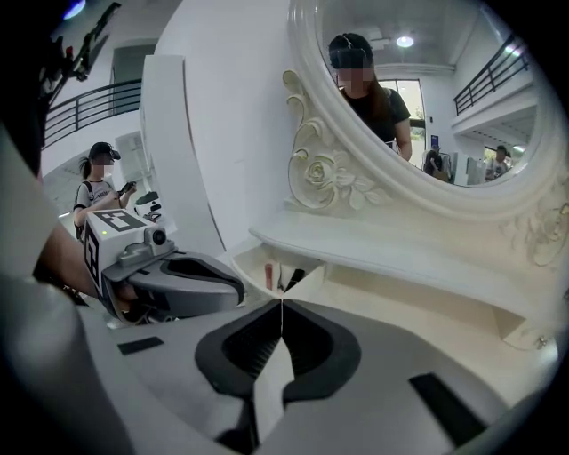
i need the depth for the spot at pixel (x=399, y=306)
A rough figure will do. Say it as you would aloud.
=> seventeen centimetres
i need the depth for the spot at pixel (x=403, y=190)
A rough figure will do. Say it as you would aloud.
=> seventeen centimetres
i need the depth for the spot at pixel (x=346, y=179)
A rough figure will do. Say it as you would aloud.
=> twenty-three centimetres
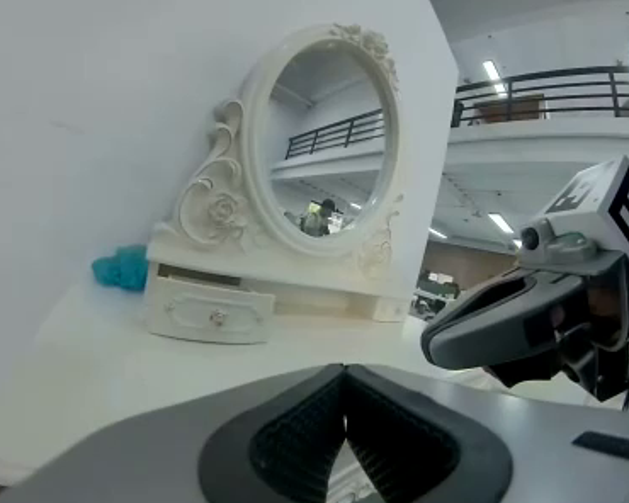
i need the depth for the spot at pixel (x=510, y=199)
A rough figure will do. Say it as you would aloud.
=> three hundred twenty-nine centimetres
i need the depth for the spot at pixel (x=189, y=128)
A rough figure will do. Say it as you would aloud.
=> forty-nine centimetres
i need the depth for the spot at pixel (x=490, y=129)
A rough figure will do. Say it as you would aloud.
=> two hundred forty-three centimetres
